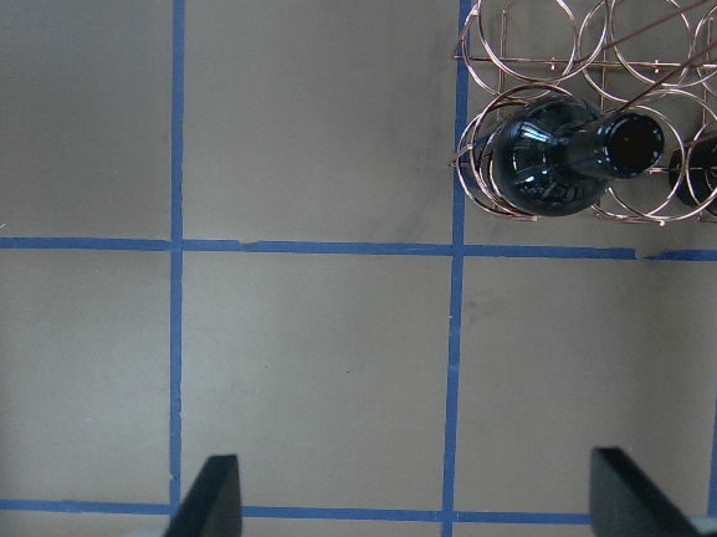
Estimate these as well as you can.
**Seen from my wrist camera, is the blue tape grid at (338, 246) above or below my line, and how far? (in centimeters)**
3.1 centimeters up

**Operator check: the blue tape grid at (338, 246) left or right of TCP?**
left

